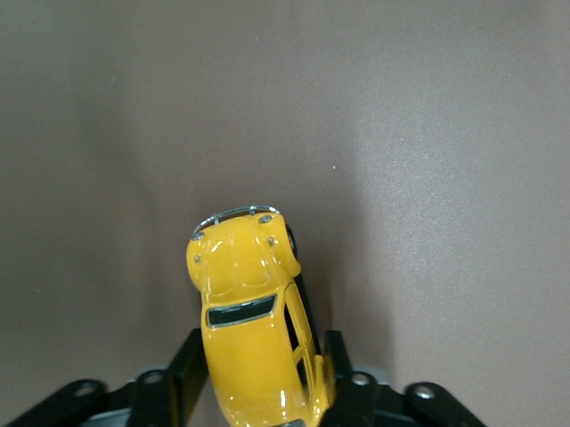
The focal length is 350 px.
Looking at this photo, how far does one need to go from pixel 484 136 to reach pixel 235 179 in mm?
114

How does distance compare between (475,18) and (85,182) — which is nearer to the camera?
(475,18)

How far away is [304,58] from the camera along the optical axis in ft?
0.53

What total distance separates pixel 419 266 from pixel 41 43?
0.22 metres

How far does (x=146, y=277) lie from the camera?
173mm

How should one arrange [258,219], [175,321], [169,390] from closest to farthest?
[169,390], [258,219], [175,321]

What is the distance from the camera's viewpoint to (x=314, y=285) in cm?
16.2

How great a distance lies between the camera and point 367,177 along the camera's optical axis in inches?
6.24

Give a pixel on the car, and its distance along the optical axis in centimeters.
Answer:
(250, 311), 13.3 centimeters

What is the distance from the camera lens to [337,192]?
0.16 metres

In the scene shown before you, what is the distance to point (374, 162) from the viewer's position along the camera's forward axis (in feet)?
0.52

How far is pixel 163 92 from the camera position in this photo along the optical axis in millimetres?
170

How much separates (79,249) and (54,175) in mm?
41

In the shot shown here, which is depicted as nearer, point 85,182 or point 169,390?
point 169,390

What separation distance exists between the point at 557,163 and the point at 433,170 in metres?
0.05

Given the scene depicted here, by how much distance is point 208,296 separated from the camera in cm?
14.0

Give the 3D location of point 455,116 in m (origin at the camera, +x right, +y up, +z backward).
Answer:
(0.075, 0.045, -0.153)

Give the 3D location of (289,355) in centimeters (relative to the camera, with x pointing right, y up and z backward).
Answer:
(0.0, -5.3, -13.3)
